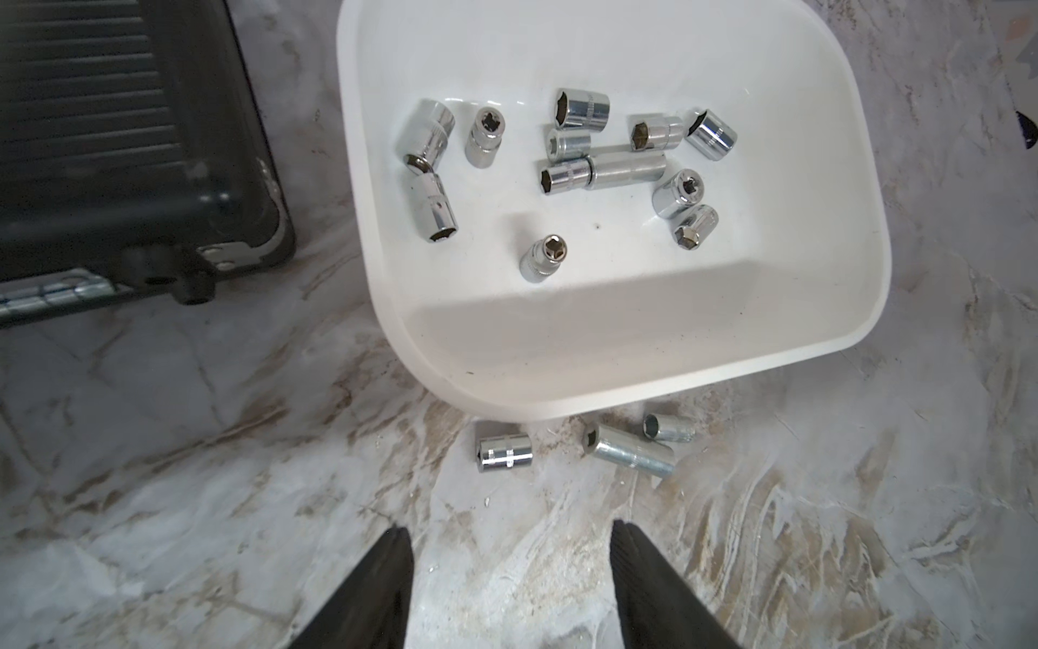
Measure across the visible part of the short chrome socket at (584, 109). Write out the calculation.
Physical size ~ 2.9 cm
Edges: (556, 107), (609, 112)
Size in pixels = sqrt((609 - 556)**2 + (112 - 107)**2) = 53 px
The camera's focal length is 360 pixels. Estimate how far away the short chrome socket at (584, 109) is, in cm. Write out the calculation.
Distance = focal length * physical size / size in pixels = 360 * 2.9 / 53 = 19.7 cm
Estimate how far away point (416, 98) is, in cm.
17.6
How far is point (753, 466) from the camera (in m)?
0.22
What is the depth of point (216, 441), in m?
0.15
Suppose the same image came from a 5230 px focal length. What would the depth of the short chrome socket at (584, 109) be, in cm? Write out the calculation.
Distance = focal length * physical size / size in pixels = 5230 * 2.9 / 53 = 286.2 cm
